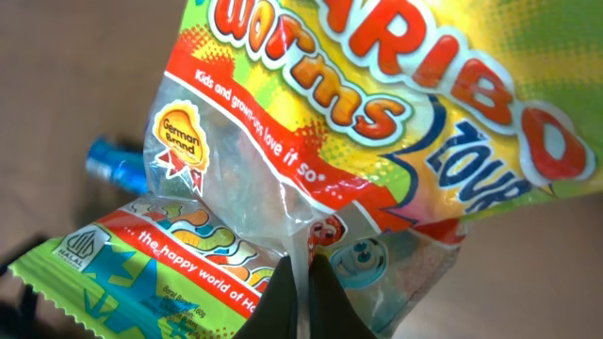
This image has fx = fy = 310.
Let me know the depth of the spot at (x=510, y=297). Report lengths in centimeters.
Around 25.4 centimeters

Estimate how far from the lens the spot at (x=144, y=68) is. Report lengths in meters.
Around 0.428 meters

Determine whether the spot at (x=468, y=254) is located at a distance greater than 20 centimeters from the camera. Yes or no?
Yes

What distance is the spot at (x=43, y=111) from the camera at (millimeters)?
Around 490 millimeters

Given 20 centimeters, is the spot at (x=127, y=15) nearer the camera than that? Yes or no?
No

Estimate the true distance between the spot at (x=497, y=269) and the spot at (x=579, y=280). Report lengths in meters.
Around 0.056 meters

